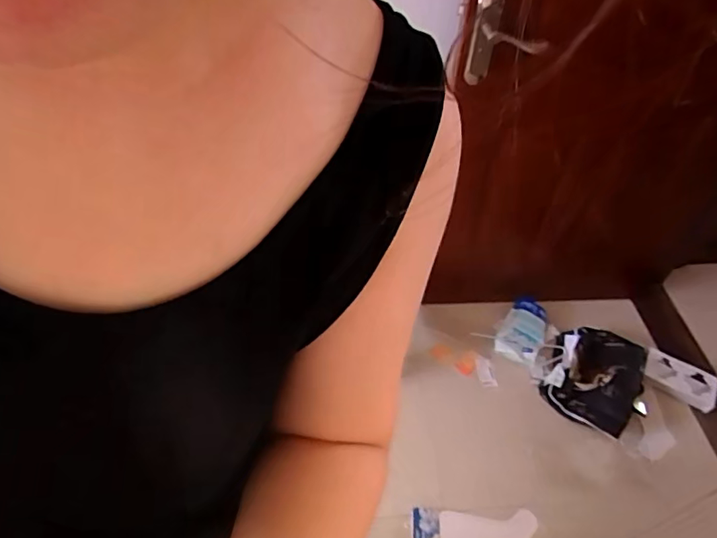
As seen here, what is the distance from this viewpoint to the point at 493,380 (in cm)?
160.0

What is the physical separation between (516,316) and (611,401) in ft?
1.233

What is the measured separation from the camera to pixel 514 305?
1736 millimetres

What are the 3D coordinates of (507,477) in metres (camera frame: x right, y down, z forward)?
(0.415, 0.580, 1.421)

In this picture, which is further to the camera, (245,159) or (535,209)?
(535,209)

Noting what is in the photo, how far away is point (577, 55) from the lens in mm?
1491

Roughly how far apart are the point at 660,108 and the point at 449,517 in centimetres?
119.0

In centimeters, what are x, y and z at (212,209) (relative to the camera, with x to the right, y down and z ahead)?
(-5.6, -2.3, 19.5)

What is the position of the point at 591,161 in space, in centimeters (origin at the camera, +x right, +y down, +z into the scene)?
(64.0, -29.6, 140.6)

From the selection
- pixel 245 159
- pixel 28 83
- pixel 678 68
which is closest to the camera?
pixel 28 83

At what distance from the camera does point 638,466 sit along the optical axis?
4.778ft

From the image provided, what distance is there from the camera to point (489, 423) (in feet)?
5.014

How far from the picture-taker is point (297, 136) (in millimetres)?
206

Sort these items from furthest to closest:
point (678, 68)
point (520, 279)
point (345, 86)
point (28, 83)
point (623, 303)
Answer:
point (520, 279) → point (623, 303) → point (678, 68) → point (345, 86) → point (28, 83)

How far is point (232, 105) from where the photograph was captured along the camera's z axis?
18.4cm

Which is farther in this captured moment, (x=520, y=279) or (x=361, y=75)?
(x=520, y=279)

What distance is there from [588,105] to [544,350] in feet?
2.516

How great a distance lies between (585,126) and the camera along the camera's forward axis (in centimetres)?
145.2

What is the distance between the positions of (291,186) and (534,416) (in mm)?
1526

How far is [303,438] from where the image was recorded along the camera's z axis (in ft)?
1.072

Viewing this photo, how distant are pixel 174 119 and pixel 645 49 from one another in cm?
154.7

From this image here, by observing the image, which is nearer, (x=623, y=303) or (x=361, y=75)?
(x=361, y=75)

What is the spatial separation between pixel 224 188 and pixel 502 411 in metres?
1.515
